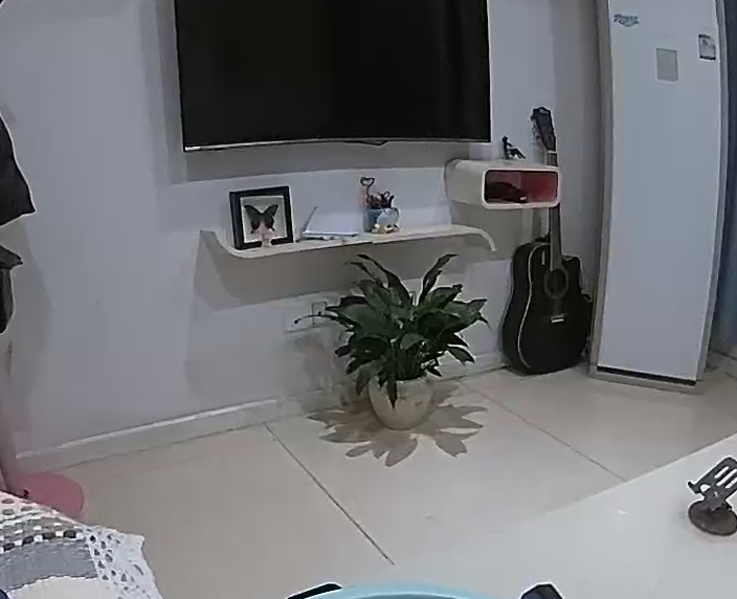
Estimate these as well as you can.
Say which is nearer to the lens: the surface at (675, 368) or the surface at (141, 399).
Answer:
the surface at (141, 399)
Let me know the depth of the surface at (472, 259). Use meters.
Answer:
2.36 m
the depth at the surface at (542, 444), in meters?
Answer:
1.94 m
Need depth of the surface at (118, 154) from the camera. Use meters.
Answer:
1.69 m
